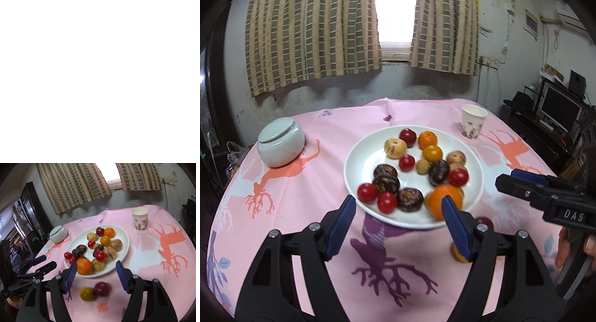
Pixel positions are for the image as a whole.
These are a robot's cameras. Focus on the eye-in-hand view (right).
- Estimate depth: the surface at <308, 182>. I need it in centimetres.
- 25.2 centimetres
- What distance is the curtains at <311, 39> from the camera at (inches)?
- 20.4 inches
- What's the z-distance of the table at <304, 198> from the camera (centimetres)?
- 22.9 centimetres
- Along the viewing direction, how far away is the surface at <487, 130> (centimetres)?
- 41.7 centimetres
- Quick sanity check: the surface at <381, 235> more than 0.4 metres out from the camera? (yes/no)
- no
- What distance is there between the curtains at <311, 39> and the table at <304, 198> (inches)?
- 31.3 inches
